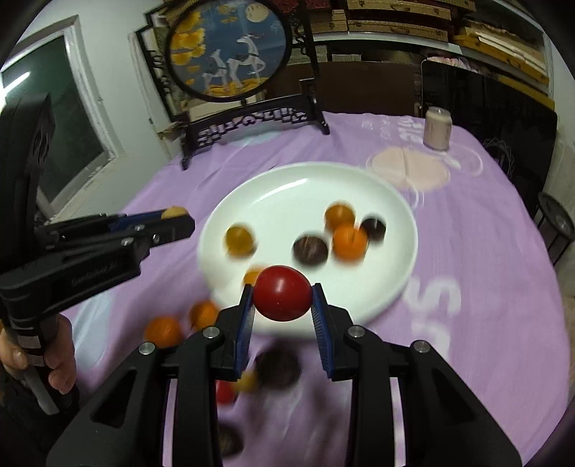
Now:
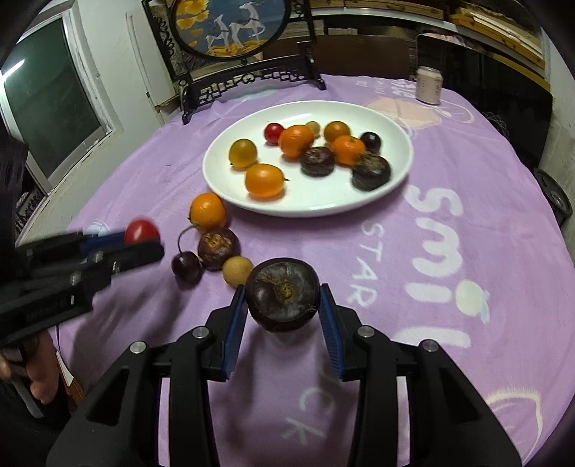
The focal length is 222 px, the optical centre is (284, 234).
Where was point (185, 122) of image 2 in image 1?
[185, 167]
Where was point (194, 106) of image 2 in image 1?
[194, 148]
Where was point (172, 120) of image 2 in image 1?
[172, 161]
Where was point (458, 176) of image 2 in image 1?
[463, 259]
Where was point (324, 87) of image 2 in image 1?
[328, 131]
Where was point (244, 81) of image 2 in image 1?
[245, 123]
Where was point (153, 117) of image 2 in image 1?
[156, 144]
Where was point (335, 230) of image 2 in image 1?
hidden
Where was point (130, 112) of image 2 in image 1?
[133, 139]
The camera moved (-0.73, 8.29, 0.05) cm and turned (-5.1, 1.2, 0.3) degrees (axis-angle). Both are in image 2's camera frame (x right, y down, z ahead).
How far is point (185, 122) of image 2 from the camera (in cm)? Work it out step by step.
In image 1: (185, 167)
Lens distortion: too large to triangulate
Depth by eye ≈ 49.1 cm
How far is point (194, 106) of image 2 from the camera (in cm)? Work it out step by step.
In image 1: (194, 148)
Lens distortion: too large to triangulate
Depth by eye ≈ 52.5 cm
